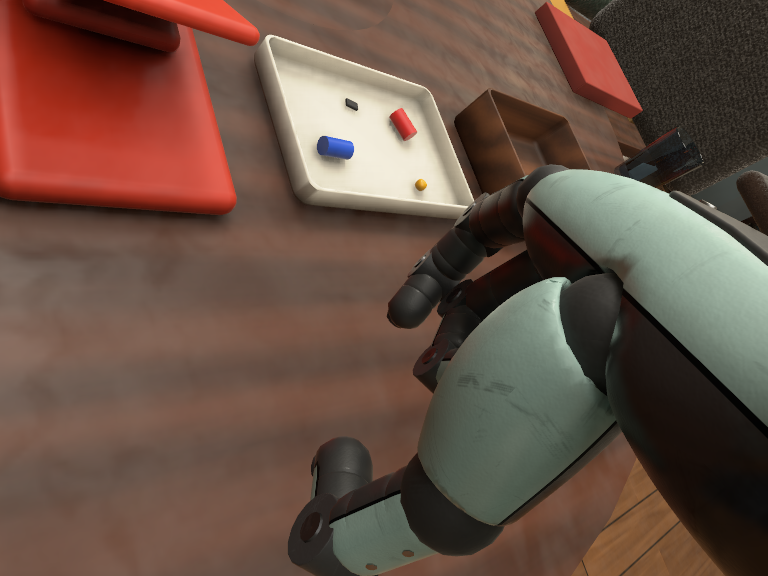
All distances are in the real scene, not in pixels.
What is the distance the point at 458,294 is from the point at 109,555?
183mm

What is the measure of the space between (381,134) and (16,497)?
0.360m

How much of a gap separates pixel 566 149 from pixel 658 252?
61.9 centimetres

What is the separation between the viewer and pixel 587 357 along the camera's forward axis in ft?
0.245

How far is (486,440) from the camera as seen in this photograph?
0.263ft

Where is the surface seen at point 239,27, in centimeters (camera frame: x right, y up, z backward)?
(-6.9, 12.5, -26.8)

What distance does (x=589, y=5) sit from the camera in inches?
101.60

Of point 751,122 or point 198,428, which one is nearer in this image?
point 198,428

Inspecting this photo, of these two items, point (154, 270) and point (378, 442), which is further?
point (378, 442)

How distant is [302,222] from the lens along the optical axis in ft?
1.223

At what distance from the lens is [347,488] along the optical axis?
114mm

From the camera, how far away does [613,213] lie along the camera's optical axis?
8.6 centimetres

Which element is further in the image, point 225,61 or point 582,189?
point 225,61

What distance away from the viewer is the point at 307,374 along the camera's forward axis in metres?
0.324

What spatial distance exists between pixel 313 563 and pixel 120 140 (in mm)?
256

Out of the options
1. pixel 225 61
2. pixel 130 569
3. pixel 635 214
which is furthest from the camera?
pixel 225 61

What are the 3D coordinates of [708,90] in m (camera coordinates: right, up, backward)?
(0.664, 0.404, -1.144)

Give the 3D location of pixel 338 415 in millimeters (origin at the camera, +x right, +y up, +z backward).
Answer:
(-27, -74, -326)

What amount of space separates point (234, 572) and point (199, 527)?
0.026 metres

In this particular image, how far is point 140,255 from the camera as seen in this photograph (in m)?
0.288

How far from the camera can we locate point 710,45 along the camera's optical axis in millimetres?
1139

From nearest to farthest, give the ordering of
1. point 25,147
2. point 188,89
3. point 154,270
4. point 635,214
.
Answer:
point 635,214
point 25,147
point 154,270
point 188,89

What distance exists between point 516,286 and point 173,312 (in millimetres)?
205
